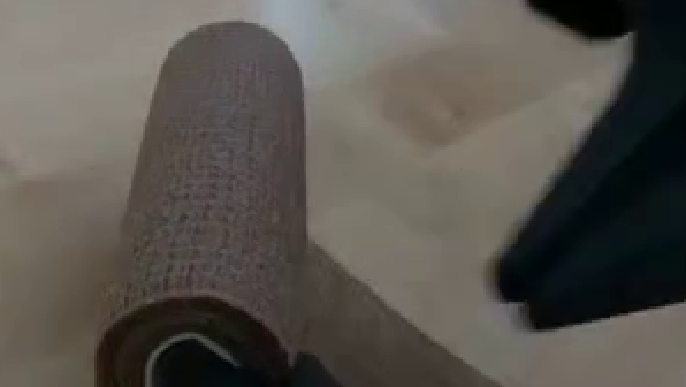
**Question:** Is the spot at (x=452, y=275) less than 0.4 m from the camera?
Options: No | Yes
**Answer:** Yes

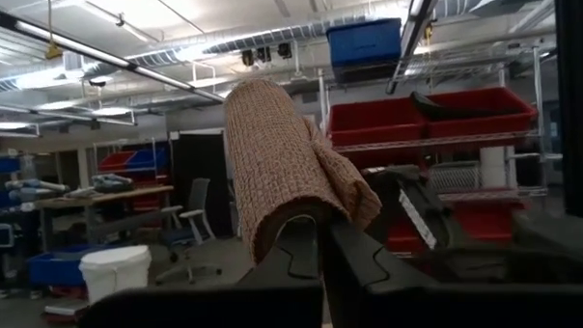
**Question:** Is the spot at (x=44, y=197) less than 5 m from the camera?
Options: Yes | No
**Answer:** Yes

